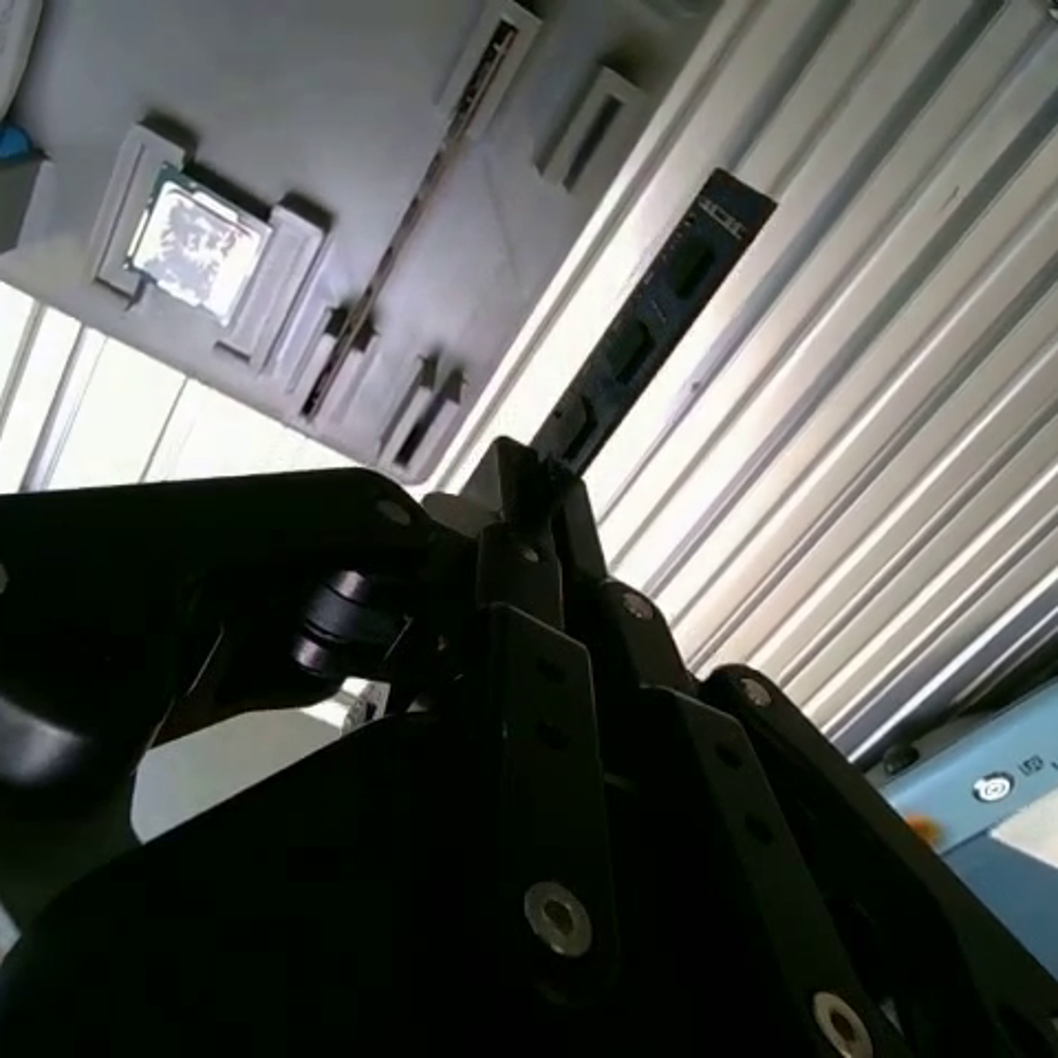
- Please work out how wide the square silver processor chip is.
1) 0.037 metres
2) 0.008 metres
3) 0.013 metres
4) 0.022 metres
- 1
